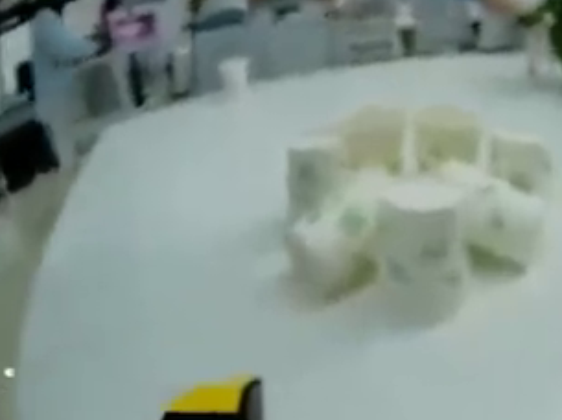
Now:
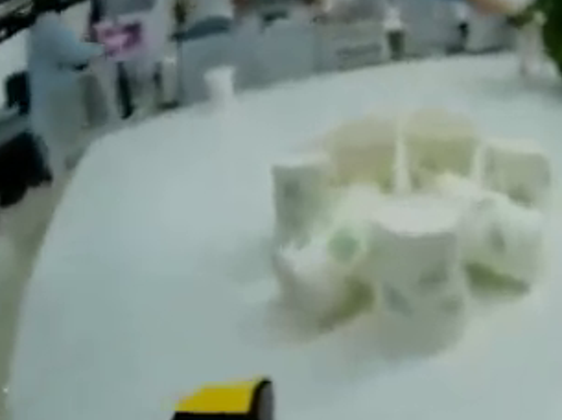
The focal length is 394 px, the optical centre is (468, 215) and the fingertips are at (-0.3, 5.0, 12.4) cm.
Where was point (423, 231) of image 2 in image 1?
[427, 207]
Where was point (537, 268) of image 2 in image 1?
[535, 250]
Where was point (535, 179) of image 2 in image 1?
[535, 167]
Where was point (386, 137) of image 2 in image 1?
[394, 124]
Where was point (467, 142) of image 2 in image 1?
[471, 132]
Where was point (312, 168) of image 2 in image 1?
[324, 151]
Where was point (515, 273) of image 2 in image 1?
[513, 255]
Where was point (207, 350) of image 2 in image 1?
[217, 320]
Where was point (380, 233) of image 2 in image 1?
[387, 210]
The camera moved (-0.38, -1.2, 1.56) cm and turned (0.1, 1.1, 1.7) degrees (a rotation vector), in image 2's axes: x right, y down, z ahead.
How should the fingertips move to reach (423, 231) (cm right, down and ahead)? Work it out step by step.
Same point in image 1: (427, 207)
Lens distortion: small
Without the rotation = (427, 207) rotated by (-0.1, -1.1, -1.7) degrees = (419, 209)
Parallax in y = 209 - 231 = -22 px
Pixels from centre = 209 - 215 = -6 px
Depth = (focal length * move down - pixels from centre * move ahead) / parallax = (394 * (-1.2) - (-6) * 1.56) / (-22) = (-472.8 - (-9.36)) / (-22) = -463.44 / (-22) = 21.1 cm
Right of the camera = (x - centre x) * depth / focal length = (423 - 468) * 21.1 / 394 = -2.4 cm
Down from the camera = (y - centre y) * depth / focal length = (231 - 215) * 21.1 / 394 = 0.9 cm
From the fingertips = (right, down, depth) - fingertips = (-2.4, 0.9, 21.1) - (-0.3, 5.0, 12.4) = (-2.1, -4.1, 8.7) cm
Between the fingers? no
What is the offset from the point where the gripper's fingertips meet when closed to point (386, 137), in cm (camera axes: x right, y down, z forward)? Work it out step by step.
Same point in image 1: (394, 124)
Lens distortion: small
Without the rotation = (394, 124) rotated by (-0.1, -1.1, -1.7) degrees = (384, 127)
Parallax in y = 127 - 137 = -10 px
Pixels from centre = 127 - 215 = -88 px
Depth = (focal length * move down - pixels from centre * move ahead) / parallax = (394 * (-1.2) - (-88) * 1.56) / (-10) = (-472.8 - (-137.28)) / (-10) = -335.52 / (-10) = 33.6 cm
Right of the camera ~ -7.3 cm
Down from the camera ~ -6.9 cm
From the fingertips = (right, down, depth) - fingertips = (-7.3, -6.9, 33.6) - (-0.3, 5.0, 12.4) = (-7.0, -11.9, 21.2) cm
Between the fingers? no
